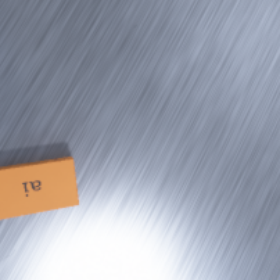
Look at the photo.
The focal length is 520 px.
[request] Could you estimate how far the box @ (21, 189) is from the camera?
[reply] The camera is 420 mm from the box @ (21, 189).
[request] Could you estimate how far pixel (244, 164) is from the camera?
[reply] The camera is 476 mm from pixel (244, 164).
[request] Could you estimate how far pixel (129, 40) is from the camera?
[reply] The camera is 454 mm from pixel (129, 40).
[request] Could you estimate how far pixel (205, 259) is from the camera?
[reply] The camera is 473 mm from pixel (205, 259).
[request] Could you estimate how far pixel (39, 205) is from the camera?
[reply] The camera is 423 mm from pixel (39, 205).
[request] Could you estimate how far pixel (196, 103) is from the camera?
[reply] The camera is 466 mm from pixel (196, 103).
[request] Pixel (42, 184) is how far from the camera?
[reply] 423 mm.
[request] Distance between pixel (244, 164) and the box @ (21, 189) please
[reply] roughly 191 mm
